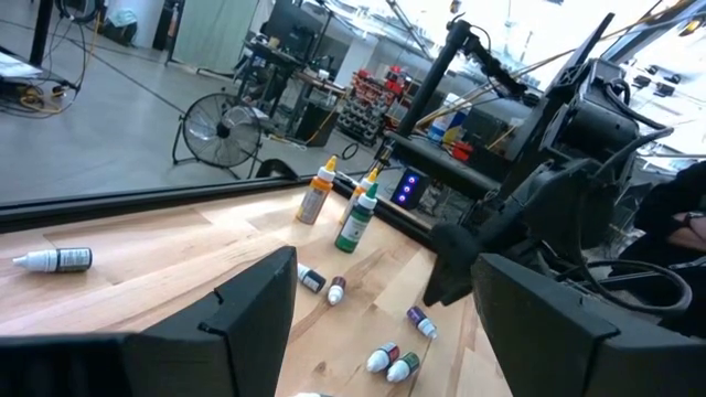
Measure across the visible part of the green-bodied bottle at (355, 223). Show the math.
True size ≈ 12.3 cm
Edges: (341, 250), (377, 183)
Size in pixels = √((377 − 341)² + (250 − 183)²) = 76 px
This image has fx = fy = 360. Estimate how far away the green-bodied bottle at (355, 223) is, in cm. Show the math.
Depth = focal length × true size / size in pixels = 360 × 12.3 / 76 = 58.3 cm
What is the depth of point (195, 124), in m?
2.56
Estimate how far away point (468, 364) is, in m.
0.46
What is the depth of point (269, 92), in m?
3.65
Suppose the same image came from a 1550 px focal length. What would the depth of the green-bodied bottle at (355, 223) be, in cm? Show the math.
Depth = focal length × true size / size in pixels = 1550 × 12.3 / 76 = 250.9 cm
